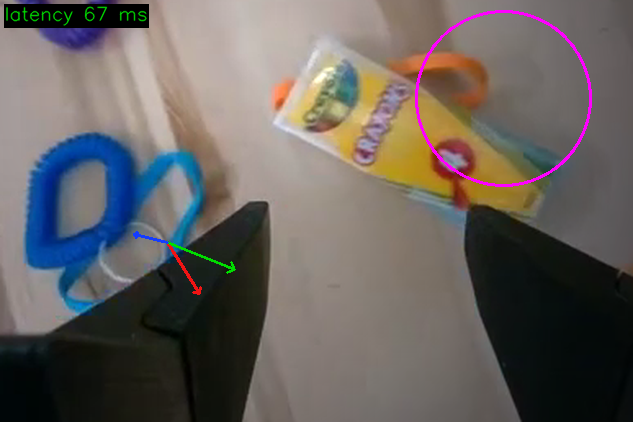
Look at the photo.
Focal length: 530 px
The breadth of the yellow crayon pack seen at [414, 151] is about 0.034 metres.
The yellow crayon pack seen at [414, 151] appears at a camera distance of 0.186 metres.
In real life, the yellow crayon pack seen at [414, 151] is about 0.096 metres long.
